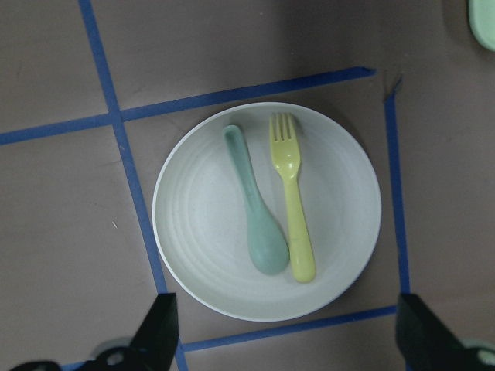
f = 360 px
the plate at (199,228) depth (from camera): 34.6 centimeters
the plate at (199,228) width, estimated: 20.6 centimeters
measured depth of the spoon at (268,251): 35.6 centimeters
